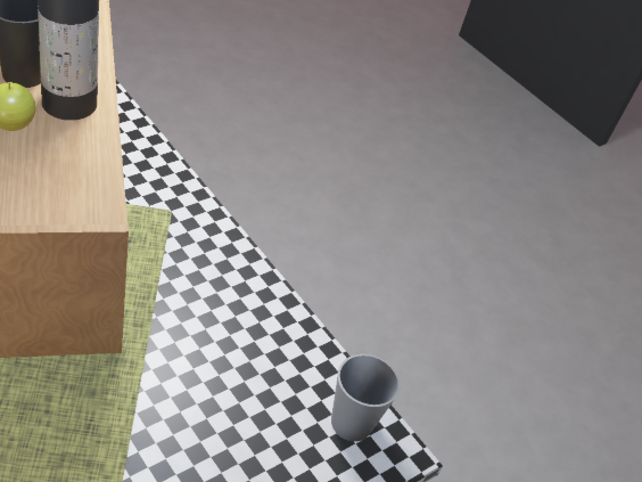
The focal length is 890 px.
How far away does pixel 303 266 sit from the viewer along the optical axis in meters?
2.430

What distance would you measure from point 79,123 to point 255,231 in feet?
4.316

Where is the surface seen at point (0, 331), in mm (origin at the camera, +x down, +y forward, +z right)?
(119, 1148, -424)

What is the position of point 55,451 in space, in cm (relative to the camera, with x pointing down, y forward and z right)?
(26.9, 110.9, -33.8)

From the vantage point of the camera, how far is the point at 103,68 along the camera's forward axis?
50.35 inches

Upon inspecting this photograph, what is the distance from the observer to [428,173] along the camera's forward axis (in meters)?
2.812

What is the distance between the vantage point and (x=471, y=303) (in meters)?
2.456

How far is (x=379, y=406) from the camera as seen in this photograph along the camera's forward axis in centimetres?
113.6

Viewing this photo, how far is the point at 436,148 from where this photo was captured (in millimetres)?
2910

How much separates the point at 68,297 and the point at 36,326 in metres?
0.071

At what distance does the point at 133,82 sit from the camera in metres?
2.852

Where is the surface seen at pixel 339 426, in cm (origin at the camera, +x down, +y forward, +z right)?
(25.0, 119.9, 2.5)

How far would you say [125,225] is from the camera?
1.071m

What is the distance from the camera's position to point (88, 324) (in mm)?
1175
